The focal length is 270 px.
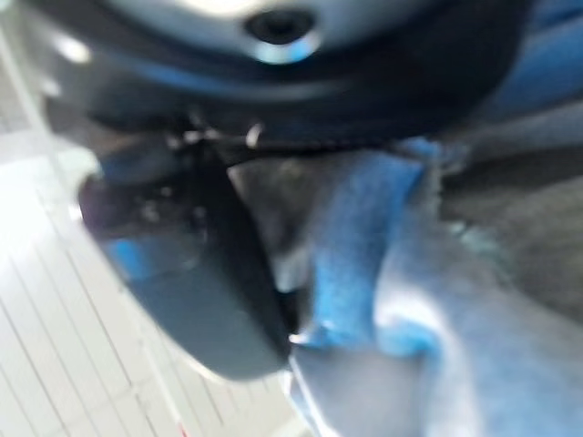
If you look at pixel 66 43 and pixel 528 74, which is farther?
pixel 528 74

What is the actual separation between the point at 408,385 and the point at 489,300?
0.030 m

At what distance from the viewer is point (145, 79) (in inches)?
1.92

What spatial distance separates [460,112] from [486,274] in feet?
0.130

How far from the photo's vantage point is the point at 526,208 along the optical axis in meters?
0.079

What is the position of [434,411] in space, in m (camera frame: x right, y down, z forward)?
(0.035, 0.045, 0.066)

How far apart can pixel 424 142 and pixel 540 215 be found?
0.041 metres

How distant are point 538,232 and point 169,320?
101 mm

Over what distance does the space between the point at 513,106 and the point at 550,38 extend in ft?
0.062

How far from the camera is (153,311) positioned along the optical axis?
0.216 feet

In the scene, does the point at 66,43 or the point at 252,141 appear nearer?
the point at 66,43

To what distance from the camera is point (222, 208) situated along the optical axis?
0.208ft

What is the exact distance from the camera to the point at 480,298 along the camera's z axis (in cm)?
6.5

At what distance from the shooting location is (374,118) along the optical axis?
0.061 metres

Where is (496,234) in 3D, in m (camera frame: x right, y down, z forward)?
(0.059, 0.002, 0.079)

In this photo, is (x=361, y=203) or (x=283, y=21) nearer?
(x=283, y=21)

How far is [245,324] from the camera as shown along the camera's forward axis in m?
0.072

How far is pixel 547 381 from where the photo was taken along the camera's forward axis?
5.4 centimetres

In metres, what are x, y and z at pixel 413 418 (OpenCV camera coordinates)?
(0.031, 0.048, 0.069)

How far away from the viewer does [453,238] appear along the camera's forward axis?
72 mm

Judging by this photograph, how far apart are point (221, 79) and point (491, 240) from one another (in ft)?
0.265
